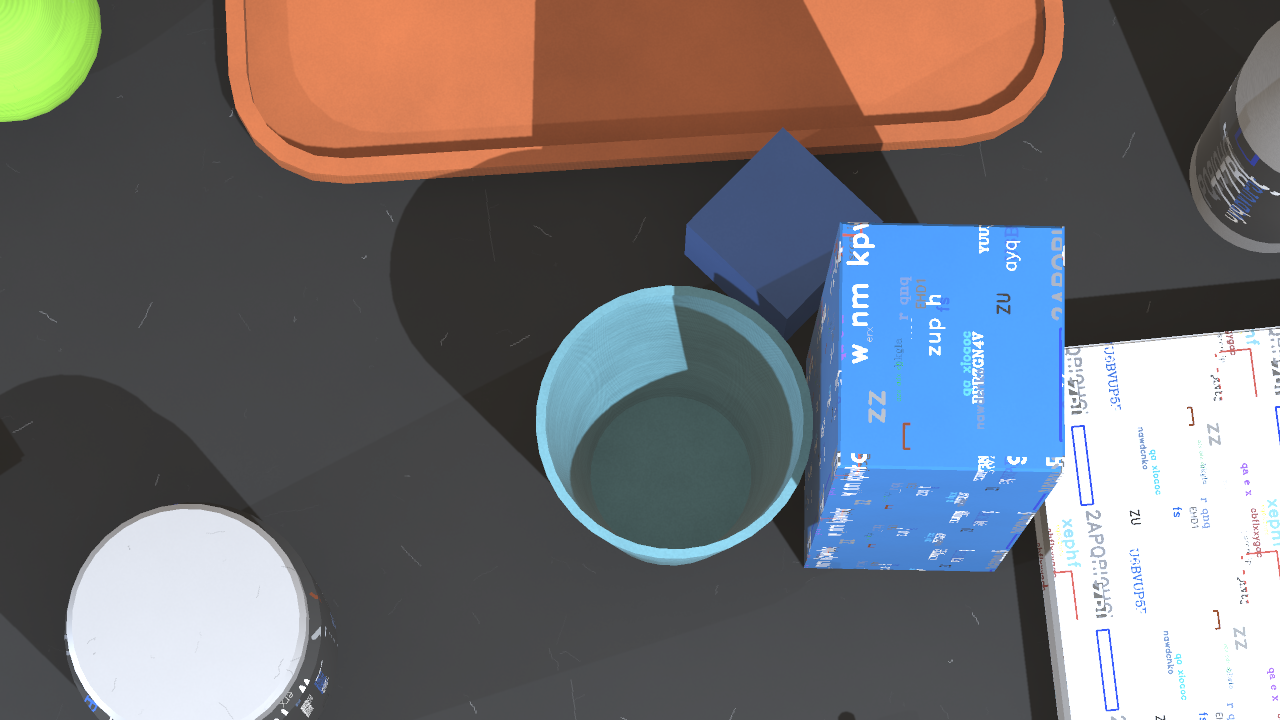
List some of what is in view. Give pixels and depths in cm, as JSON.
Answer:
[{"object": "cup", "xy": [674, 423], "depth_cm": 127.9}, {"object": "box", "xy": [934, 395], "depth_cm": 106.9}]

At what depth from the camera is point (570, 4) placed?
4.290 feet

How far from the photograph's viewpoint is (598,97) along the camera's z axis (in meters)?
1.30

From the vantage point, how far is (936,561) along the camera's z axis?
4.104 ft

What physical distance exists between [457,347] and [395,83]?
0.313 ft

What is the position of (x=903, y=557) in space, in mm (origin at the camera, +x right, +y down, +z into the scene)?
(87, 65, 1243)

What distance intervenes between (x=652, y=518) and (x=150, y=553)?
0.18m

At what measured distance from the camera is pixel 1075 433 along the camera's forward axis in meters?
1.25

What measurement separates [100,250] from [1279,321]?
40.6 cm

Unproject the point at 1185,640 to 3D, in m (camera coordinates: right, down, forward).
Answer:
(0.179, 0.092, 1.234)

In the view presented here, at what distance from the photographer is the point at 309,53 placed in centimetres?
130.4

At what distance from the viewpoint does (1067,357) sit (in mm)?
1252

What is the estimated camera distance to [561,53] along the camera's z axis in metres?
1.30

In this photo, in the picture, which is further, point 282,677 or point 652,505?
point 652,505

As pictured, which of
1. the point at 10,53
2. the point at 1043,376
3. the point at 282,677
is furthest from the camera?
the point at 10,53

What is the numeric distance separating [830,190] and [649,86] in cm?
8.8

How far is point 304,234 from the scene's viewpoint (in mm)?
1295

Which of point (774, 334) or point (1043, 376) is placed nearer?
point (1043, 376)
